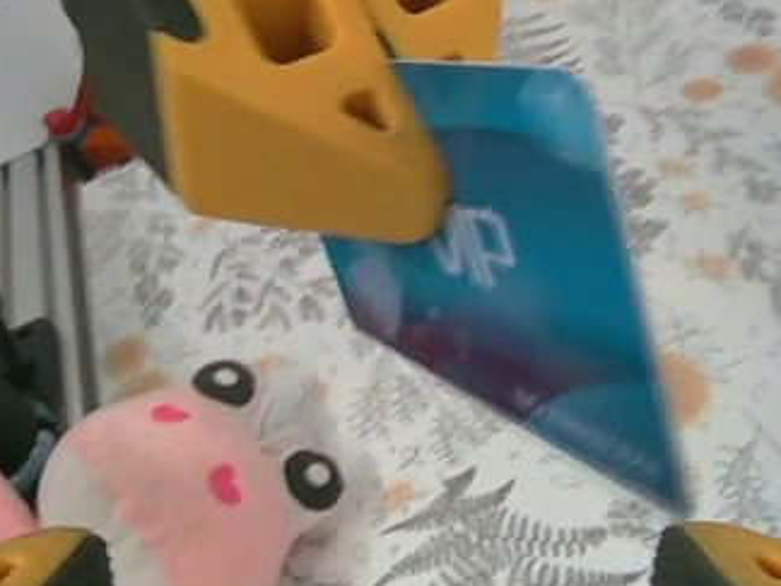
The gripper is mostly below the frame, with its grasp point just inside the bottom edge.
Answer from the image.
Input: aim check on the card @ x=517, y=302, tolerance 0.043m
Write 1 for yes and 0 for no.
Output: 1
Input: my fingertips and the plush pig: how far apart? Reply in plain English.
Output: It's 0.283m.
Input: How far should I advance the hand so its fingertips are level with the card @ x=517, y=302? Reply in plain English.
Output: It's 0.033m.
